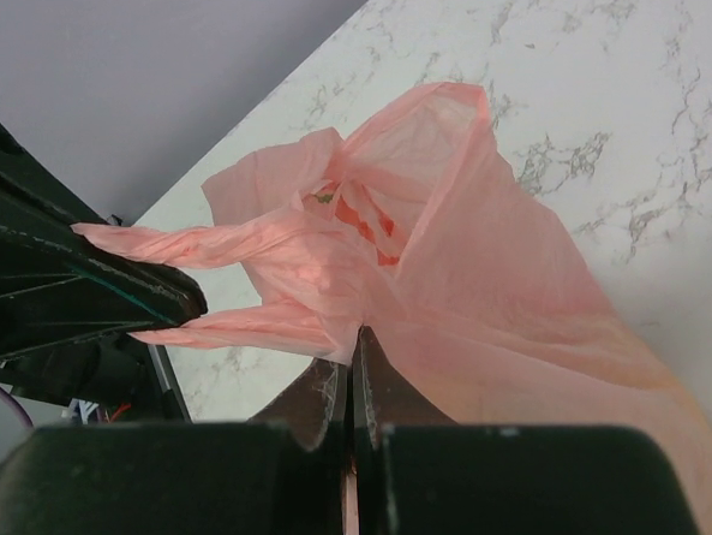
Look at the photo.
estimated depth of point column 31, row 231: 143 millimetres
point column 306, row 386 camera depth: 96 millimetres
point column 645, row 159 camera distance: 386 millimetres
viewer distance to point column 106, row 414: 536 millimetres
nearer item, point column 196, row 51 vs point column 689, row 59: Point column 689, row 59
